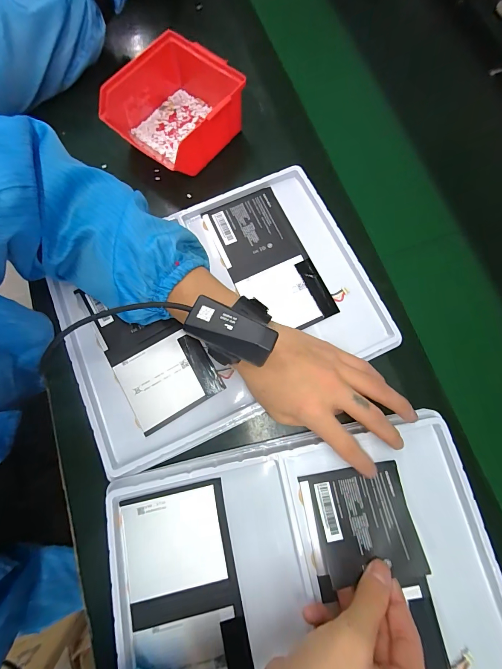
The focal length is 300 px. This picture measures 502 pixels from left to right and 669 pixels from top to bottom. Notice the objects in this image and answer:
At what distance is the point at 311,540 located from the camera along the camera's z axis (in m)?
0.277

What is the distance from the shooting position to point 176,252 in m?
0.265

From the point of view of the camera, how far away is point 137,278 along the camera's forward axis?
26.4cm

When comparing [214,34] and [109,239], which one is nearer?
[109,239]

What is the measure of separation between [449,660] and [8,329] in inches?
17.98

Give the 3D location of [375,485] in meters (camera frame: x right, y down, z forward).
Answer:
(0.113, 0.137, 0.283)

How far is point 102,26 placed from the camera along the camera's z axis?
13.91 inches

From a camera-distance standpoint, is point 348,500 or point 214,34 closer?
point 348,500

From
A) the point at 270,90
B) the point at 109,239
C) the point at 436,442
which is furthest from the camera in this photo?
the point at 270,90

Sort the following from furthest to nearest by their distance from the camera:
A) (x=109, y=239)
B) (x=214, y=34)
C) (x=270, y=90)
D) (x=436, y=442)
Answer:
(x=214, y=34)
(x=270, y=90)
(x=436, y=442)
(x=109, y=239)

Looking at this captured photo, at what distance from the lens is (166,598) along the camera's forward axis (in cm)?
26.1

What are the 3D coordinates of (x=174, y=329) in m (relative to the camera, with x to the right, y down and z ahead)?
(-0.083, -0.007, 0.319)

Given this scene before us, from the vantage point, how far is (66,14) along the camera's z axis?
330 mm

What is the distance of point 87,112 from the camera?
412 mm

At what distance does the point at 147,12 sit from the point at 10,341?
49.5 cm

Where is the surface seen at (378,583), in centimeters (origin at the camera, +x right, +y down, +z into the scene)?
(9.7, 19.1, 24.4)

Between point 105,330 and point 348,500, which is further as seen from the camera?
point 105,330

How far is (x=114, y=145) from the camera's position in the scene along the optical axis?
1.471 feet

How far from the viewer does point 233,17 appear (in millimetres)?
425

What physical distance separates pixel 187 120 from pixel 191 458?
0.410 m

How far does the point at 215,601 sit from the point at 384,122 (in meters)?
0.954

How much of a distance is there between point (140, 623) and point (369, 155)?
3.317 feet

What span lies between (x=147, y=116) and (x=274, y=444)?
43.3 cm
